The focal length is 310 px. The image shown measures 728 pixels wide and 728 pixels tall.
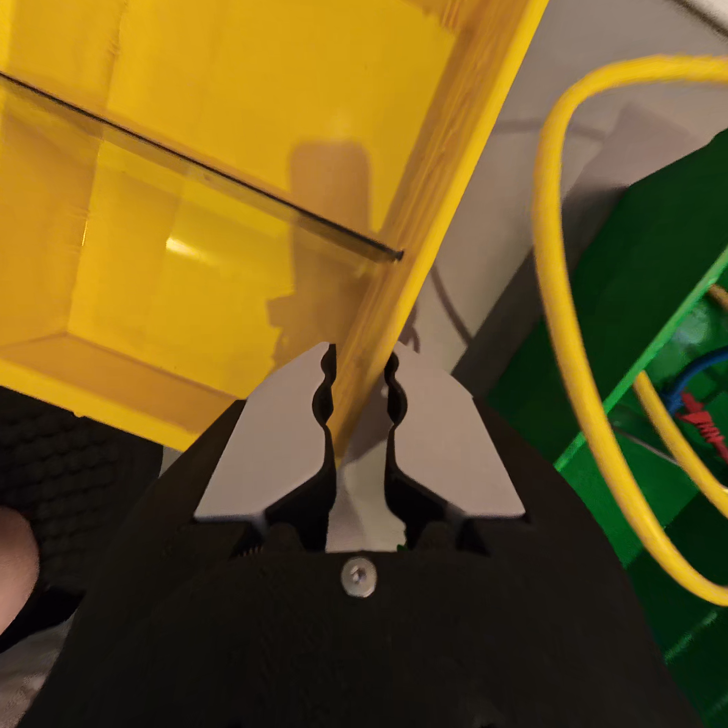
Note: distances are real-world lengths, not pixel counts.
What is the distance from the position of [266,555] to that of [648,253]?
0.617 ft

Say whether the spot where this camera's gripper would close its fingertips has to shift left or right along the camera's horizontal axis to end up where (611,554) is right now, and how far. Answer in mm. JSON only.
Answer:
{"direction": "right", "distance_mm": 48}

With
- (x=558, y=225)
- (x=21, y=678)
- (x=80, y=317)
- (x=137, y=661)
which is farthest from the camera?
(x=21, y=678)

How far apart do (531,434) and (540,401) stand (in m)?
0.018

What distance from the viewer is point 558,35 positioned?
0.561 feet

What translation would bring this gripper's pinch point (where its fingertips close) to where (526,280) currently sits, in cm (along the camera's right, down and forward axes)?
(11.0, -4.9, 5.8)

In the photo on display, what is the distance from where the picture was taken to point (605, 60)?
173 millimetres

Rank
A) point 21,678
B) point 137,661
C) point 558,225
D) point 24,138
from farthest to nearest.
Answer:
point 21,678
point 24,138
point 558,225
point 137,661

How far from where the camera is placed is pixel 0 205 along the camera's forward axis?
15.5cm

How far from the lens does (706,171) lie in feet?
0.427

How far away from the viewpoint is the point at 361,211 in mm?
190

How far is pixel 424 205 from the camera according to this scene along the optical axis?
5.25 inches

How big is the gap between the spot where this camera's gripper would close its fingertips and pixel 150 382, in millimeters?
153

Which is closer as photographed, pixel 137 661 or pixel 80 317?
pixel 137 661

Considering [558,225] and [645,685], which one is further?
[558,225]

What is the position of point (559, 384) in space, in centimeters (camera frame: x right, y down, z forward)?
(9.4, 1.0, 14.7)

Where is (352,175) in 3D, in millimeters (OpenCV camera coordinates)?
(-7, -114, 185)

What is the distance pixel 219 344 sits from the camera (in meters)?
0.212

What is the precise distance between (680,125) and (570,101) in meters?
0.173

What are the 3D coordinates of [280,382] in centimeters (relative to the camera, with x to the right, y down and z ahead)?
(-2.8, 0.6, 10.2)

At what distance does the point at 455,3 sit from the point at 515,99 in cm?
5.6

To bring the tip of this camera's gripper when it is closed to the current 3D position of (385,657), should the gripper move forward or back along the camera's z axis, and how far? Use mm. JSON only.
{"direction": "back", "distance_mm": 103}

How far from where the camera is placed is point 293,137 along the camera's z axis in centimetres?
18.1

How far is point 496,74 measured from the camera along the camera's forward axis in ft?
0.331

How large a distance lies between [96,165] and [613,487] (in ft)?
0.975

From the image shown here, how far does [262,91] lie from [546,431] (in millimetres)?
238

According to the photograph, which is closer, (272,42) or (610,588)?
(610,588)
